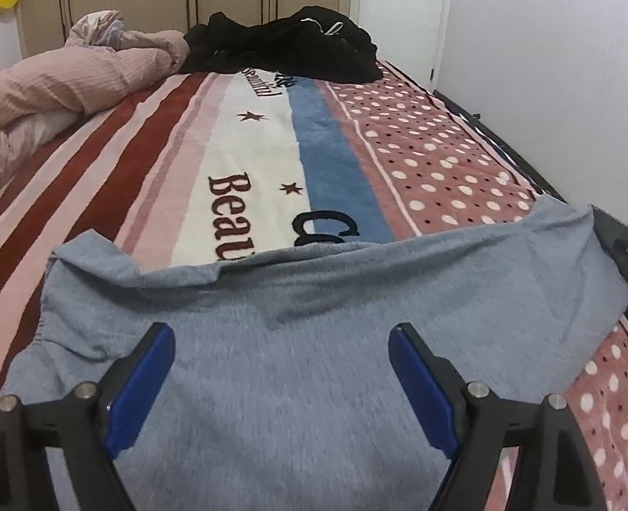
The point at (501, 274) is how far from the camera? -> Roughly 24.0cm.
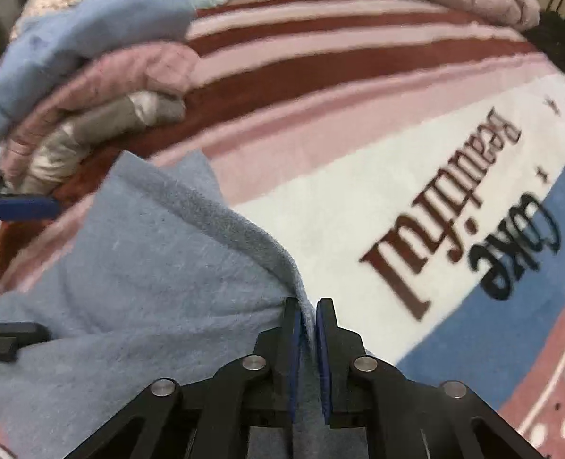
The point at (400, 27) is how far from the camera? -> Roughly 36.6cm.
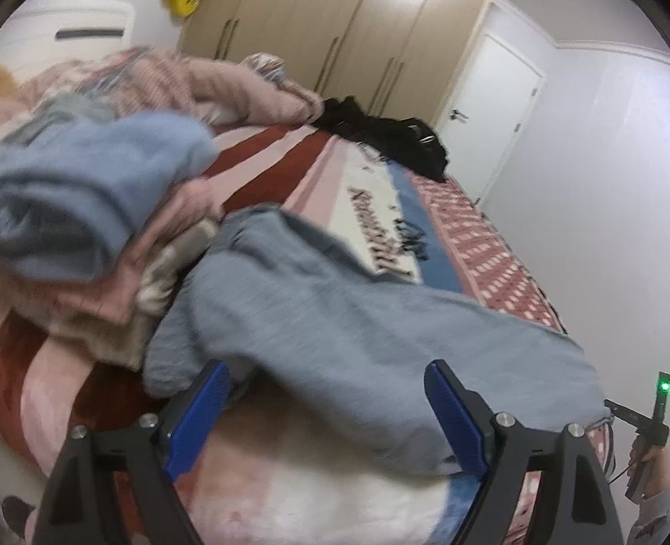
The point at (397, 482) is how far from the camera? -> Roughly 14.7cm.
